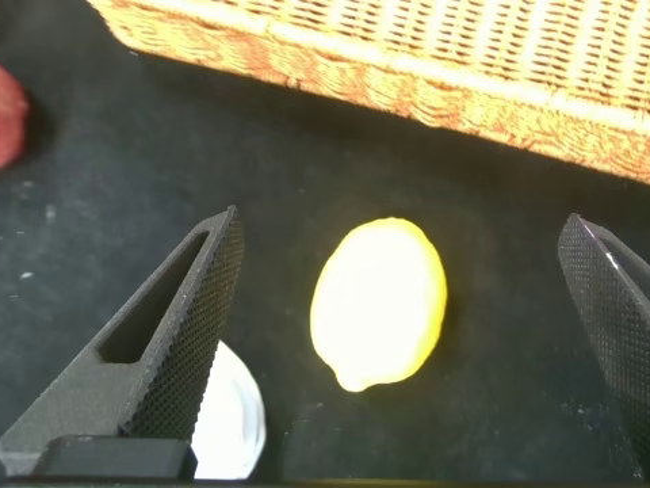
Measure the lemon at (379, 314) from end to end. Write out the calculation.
True size: about 7.6 cm
Endpoints: (357, 228), (397, 380)
Size in the image = sqrt((397 - 357)^2 + (380 - 228)^2) = 157 px
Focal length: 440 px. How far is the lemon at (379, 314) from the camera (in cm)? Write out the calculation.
Depth = focal length * true size / size in the image = 440 * 7.6 / 157 = 21.3 cm
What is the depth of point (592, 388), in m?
0.240
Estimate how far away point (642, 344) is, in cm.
8.8
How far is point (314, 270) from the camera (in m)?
0.255
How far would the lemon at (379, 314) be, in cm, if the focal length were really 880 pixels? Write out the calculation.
Depth = focal length * true size / size in the image = 880 * 7.6 / 157 = 42.6 cm
